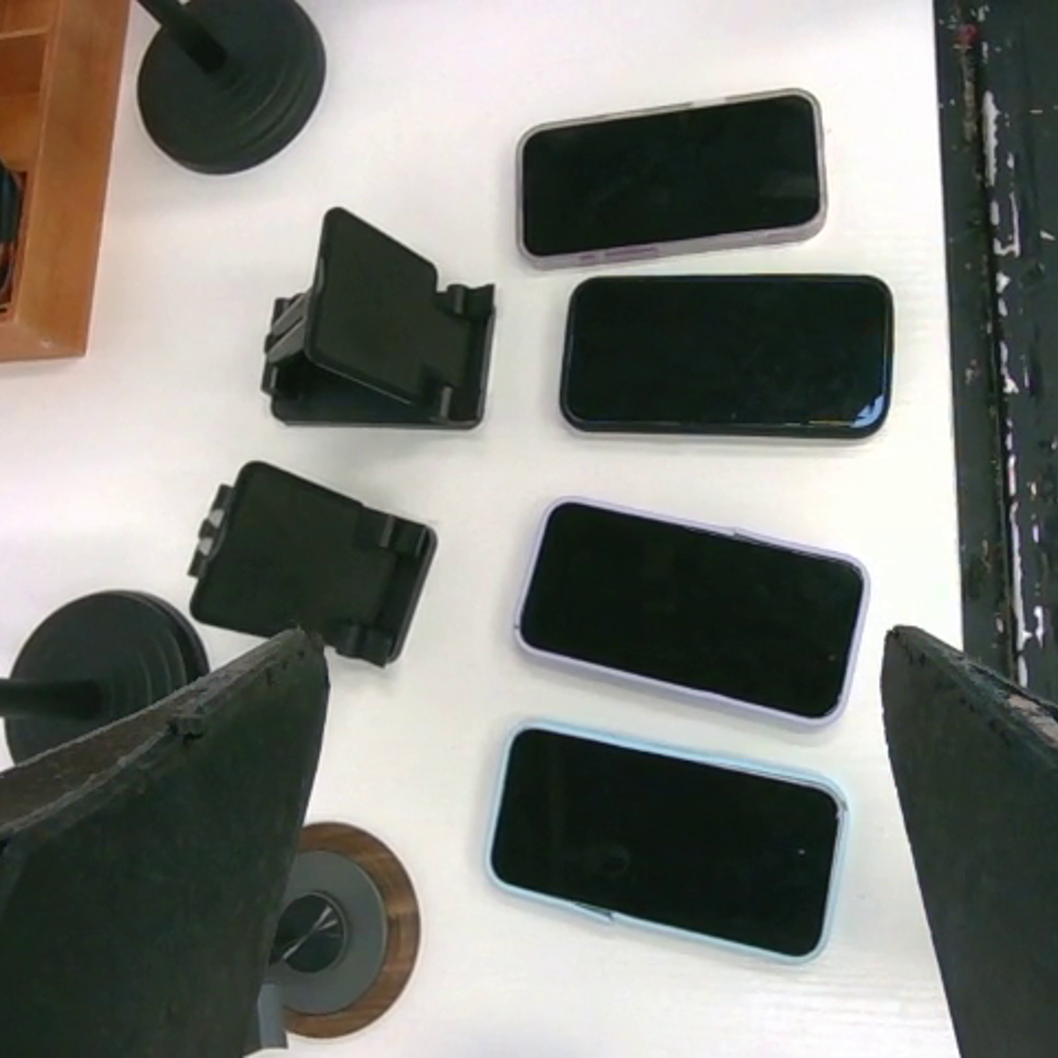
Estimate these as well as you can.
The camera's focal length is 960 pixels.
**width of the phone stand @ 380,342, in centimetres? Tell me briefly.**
To grasp the phone stand @ 380,342, the gripper must open about 10.3 centimetres.

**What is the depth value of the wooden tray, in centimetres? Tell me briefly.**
The estimated depth of the wooden tray from the camera is 55.0 centimetres.

